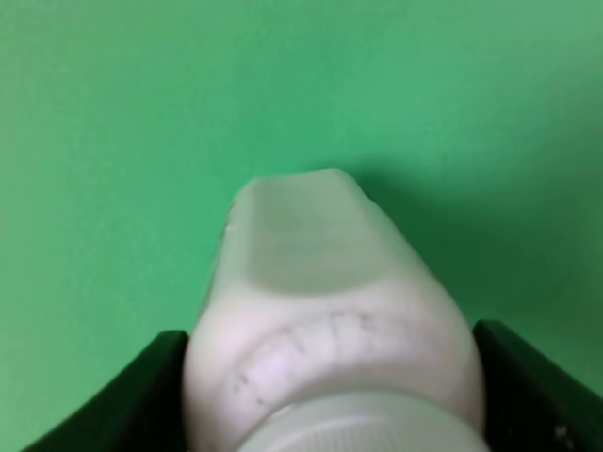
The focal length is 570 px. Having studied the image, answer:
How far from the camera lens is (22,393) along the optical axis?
23.1 cm
